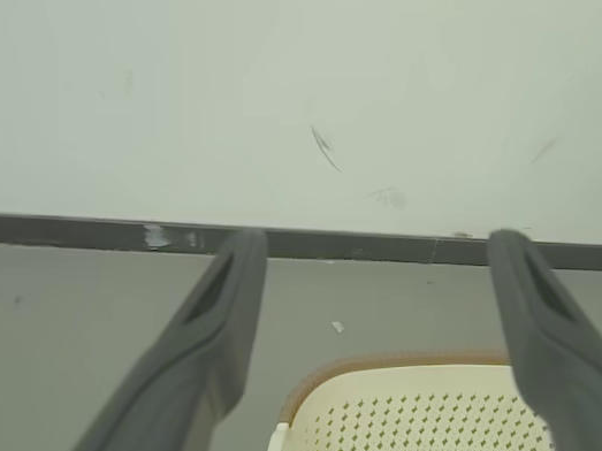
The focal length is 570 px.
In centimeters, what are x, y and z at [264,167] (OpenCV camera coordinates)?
(-4.0, -6.6, 65.7)

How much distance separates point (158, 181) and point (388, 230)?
0.280 meters

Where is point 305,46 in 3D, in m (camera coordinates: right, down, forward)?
(0.004, -0.174, 0.548)

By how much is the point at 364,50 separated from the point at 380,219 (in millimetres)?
231

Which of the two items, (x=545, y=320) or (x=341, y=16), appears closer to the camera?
(x=545, y=320)

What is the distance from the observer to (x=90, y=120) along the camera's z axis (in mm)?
625

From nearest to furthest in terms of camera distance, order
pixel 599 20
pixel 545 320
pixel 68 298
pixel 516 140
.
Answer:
pixel 545 320, pixel 599 20, pixel 516 140, pixel 68 298

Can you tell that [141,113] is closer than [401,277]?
Yes

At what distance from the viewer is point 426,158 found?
2.080 feet

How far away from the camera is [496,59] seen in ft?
1.772

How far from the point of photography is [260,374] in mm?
621

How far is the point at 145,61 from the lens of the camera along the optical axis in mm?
573

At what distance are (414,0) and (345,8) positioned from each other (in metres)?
0.065

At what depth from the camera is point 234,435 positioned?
0.572m

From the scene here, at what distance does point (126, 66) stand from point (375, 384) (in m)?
0.384

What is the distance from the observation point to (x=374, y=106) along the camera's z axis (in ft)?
1.940

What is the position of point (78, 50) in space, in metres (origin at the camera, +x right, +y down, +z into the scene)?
(-0.212, -0.170, 0.569)

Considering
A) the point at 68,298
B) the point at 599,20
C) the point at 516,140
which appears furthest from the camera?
the point at 68,298

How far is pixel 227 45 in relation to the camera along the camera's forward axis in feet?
1.816

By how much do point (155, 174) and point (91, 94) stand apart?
0.113 meters

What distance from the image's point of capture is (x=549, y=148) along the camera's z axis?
2.012 ft

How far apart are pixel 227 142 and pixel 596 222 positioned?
471mm
